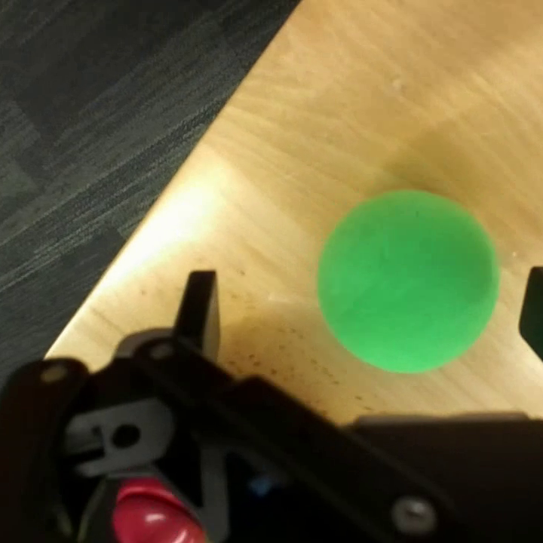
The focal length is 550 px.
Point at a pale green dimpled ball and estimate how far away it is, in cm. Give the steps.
Pixel: (409, 261)
Edges: (374, 365), (441, 198)
Apparent span = sqrt((441 - 374)**2 + (365 - 198)**2) = 180 px
True span ~ 5.5 cm
Depth = focal length * true span / apparent span = 550 * 5.5 / 180 = 16.8 cm
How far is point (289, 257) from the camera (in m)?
0.227
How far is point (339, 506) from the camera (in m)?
0.068
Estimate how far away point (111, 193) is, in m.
1.285
